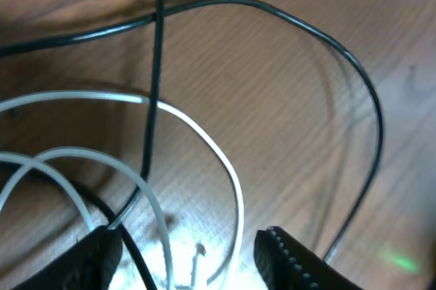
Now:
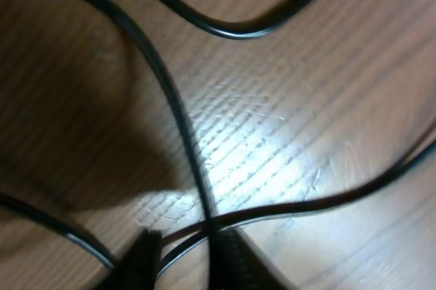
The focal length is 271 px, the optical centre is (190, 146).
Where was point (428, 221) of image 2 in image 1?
out of view
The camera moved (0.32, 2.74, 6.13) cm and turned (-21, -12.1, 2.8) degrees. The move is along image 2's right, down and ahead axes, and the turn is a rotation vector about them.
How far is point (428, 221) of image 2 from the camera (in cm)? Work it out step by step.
Match in image 1: out of view, so can't triangulate
Depth by eye ≈ 16.5 cm
